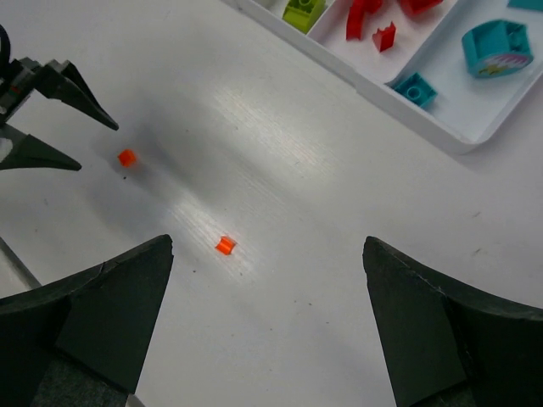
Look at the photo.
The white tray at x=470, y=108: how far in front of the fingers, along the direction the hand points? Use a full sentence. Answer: For the fingertips to be even with the white tray at x=470, y=108, the arm must advance 20.7 cm.
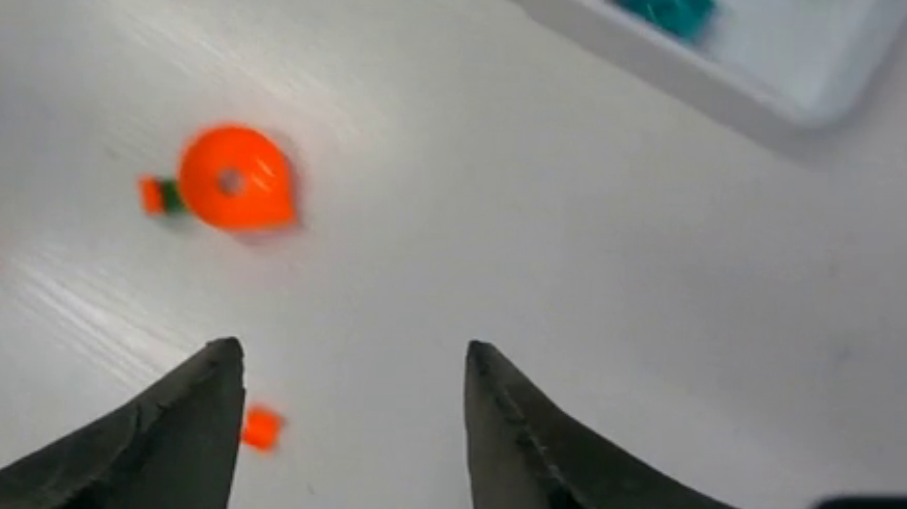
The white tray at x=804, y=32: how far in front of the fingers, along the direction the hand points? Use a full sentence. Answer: For the fingertips to be even with the white tray at x=804, y=32, the arm must advance 20.4 cm.
